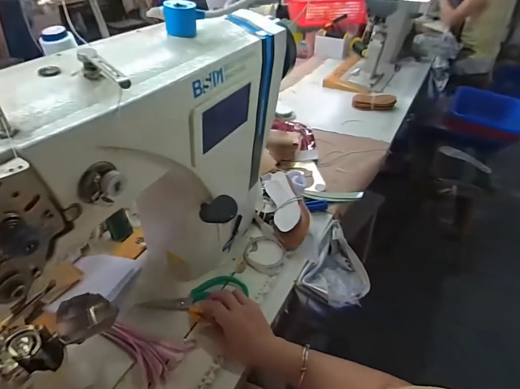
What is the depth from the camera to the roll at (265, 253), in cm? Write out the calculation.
Edges: (242, 255), (285, 255)
Physical size across the view ≈ 8.8 cm
Size in pixels = 285 - 242 = 43 px
Focal length ≈ 320 px
Distance from the camera = focal length × physical size / size in pixels = 320 × 8.8 / 43 = 65.5 cm
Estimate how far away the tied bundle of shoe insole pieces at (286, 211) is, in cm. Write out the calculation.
Edges: (278, 171), (297, 248)
Physical size across the view ≈ 18.2 cm
Size in pixels = √((297 - 278)² + (248 - 171)²) = 79 px
Distance from the camera = focal length × physical size / size in pixels = 320 × 18.2 / 79 = 73.7 cm
